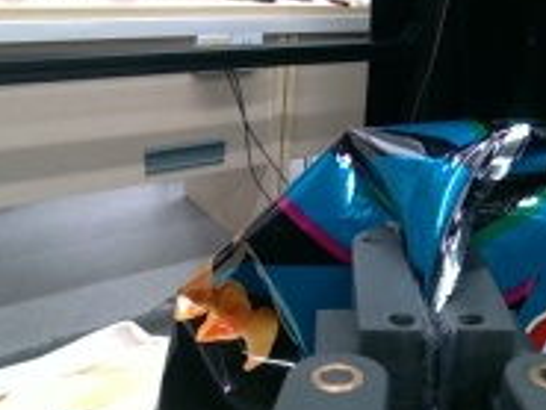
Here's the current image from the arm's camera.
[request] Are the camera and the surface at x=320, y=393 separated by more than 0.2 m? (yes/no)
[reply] no
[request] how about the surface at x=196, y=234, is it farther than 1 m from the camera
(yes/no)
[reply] yes
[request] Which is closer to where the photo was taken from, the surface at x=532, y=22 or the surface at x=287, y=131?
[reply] the surface at x=532, y=22
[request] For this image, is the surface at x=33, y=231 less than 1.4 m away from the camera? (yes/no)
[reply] no
